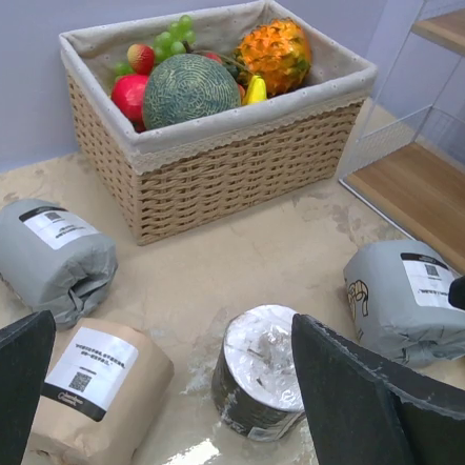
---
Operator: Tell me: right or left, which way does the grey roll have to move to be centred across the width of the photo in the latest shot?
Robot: right
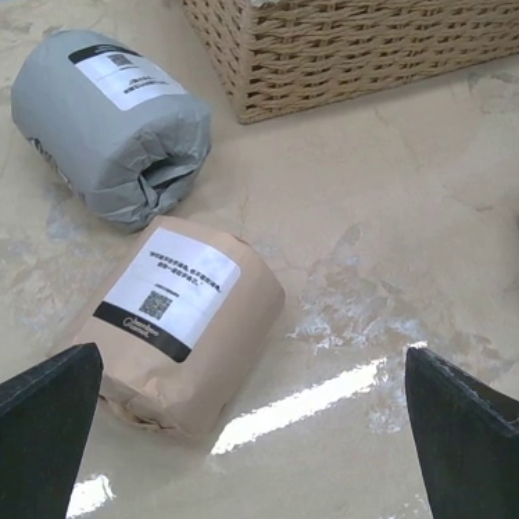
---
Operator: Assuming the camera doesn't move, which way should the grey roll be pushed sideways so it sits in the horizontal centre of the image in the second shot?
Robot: right
